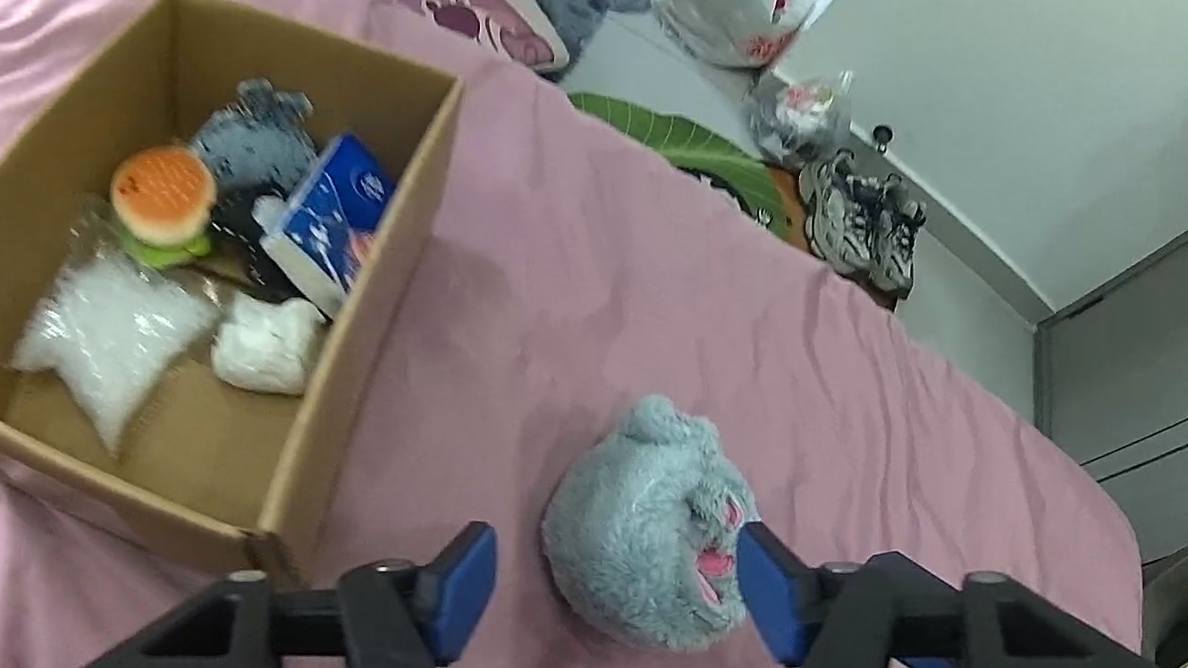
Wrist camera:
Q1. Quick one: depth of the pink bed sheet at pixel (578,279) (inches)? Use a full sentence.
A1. The z-distance from the camera to the pink bed sheet at pixel (578,279) is 13 in.

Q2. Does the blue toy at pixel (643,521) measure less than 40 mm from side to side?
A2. No.

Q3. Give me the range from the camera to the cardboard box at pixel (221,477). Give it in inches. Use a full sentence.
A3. From where the picture was taken, the cardboard box at pixel (221,477) is about 8 in away.

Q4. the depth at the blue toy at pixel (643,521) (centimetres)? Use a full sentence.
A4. The blue toy at pixel (643,521) lies at roughly 22 cm from the camera.

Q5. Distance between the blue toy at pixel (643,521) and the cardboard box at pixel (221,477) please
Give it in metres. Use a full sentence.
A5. The vector from the blue toy at pixel (643,521) to the cardboard box at pixel (221,477) has a length of 0.16 m.

